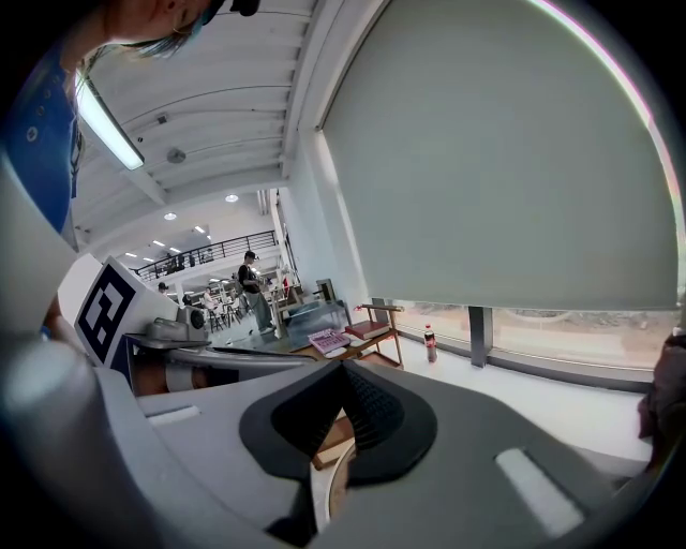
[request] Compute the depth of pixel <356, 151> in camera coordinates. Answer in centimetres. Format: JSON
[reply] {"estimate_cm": 100.5}
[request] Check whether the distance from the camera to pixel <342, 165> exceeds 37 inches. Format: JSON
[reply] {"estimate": true}
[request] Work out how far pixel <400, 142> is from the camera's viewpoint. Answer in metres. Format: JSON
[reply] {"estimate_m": 0.679}
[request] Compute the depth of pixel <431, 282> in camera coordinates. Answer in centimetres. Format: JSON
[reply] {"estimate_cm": 78.7}
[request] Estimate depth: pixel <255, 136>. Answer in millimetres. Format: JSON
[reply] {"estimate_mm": 1458}
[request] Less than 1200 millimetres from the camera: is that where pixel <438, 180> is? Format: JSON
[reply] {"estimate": true}
